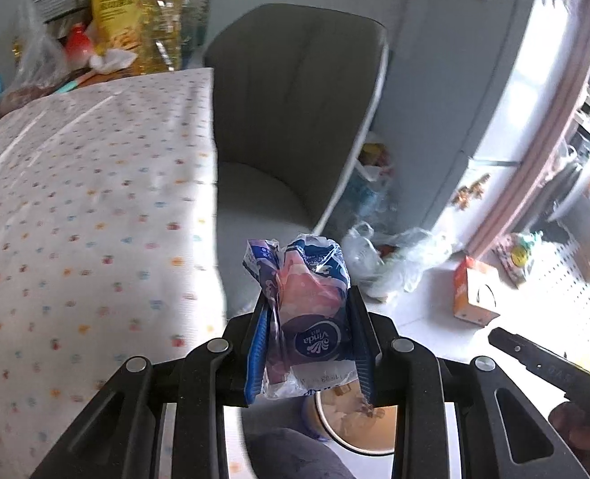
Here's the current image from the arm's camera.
sensor-to-spot at 121,323 distance (cm) ... 13.8
camera-to-spot at 237,308 distance (cm) ... 47.2
est. distance the spot at 372,252 to the spot at 249,181 (cm) ... 46.2
the spot at 155,12 camera depth (cm) ... 33.3
distance between the spot at 121,323 and the spot at 155,12 (cm) ... 52.9
range offset the spot at 372,252 behind the spot at 249,181 (cm) ... 18.8
the spot at 378,376 z-depth (cm) ... 6.7
